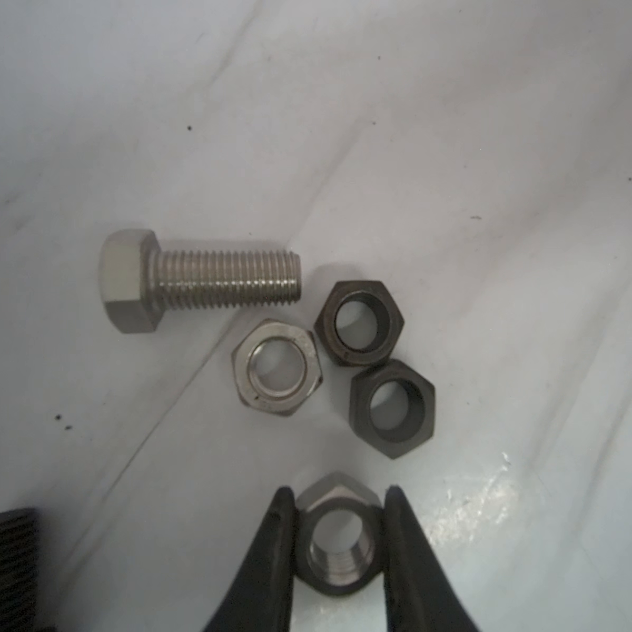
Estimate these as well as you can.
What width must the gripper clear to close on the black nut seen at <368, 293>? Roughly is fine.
23 mm
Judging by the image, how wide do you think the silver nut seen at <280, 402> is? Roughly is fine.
25 mm
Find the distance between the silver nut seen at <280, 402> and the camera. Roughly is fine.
98 mm
